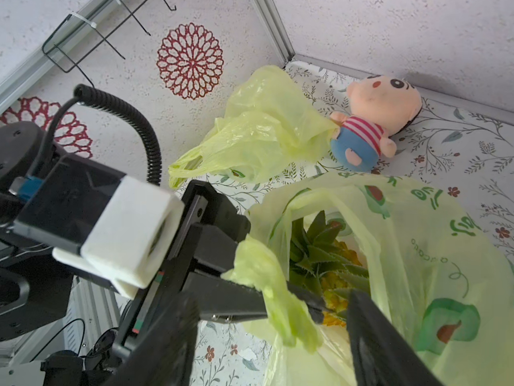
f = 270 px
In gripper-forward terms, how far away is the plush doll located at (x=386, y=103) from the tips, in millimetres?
about 367 millimetres
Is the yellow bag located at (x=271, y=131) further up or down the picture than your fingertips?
up
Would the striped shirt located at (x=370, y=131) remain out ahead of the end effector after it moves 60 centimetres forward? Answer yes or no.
no
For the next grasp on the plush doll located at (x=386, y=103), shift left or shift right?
right
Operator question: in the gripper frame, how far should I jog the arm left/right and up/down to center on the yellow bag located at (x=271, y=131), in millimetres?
left by 5 millimetres; down by 95 millimetres
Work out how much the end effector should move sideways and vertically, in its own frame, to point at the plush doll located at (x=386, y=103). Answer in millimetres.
right by 183 millimetres; down by 39 millimetres
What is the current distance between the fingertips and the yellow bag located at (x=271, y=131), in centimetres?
about 40.2 centimetres
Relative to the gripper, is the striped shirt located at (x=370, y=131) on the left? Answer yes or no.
no
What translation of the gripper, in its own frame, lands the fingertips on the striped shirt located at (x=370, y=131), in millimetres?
right by 159 millimetres; down by 80 millimetres; forward by 353 millimetres
